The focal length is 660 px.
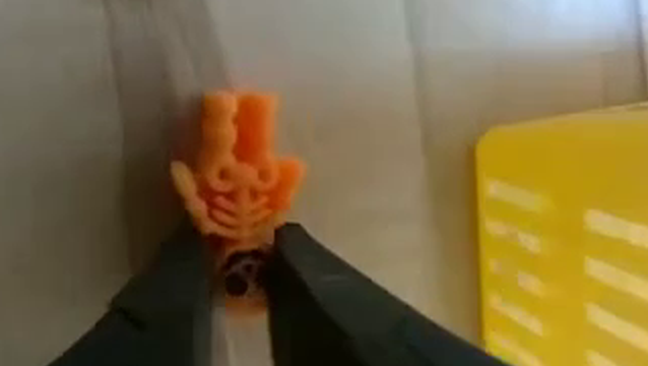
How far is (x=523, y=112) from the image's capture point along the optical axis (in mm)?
130

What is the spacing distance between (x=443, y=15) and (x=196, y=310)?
71 mm

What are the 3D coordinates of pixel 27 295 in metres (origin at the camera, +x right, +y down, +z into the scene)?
(-0.043, 0.017, 0.091)

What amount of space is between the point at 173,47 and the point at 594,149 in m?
0.062

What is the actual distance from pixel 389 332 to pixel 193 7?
0.055 m

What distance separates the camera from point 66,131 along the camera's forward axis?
9.0 centimetres

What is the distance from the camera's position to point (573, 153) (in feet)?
0.351

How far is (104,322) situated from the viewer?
0.227 ft

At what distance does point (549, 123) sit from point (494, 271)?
0.090 feet

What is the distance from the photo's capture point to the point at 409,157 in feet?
0.393

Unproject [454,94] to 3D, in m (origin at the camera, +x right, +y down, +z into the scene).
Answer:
(0.022, -0.016, 0.122)

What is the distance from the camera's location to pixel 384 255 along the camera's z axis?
0.395 feet

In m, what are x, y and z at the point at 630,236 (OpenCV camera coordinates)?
(0.039, 0.007, 0.097)

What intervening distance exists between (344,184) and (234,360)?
3.4cm

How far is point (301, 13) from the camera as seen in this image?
0.106 metres

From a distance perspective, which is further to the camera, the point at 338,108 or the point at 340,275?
the point at 338,108

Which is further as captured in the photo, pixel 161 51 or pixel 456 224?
pixel 456 224

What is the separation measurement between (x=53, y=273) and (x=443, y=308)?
71 mm

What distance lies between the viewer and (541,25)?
12.9 centimetres

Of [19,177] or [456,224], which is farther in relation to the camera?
[456,224]

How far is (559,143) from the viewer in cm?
11.0
